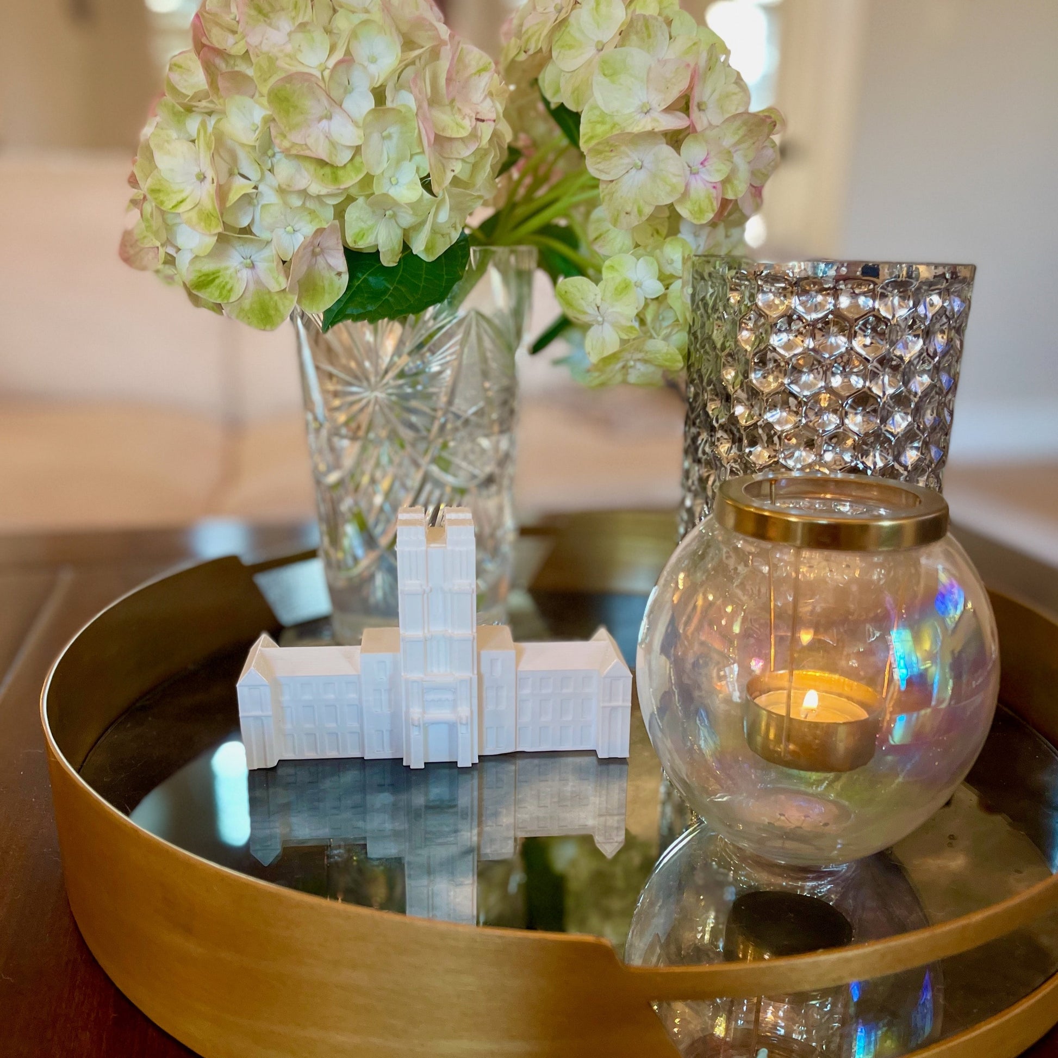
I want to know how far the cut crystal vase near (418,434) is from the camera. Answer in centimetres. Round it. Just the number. 59
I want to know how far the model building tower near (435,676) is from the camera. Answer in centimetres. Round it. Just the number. 49
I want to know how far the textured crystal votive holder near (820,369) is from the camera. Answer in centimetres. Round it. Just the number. 51
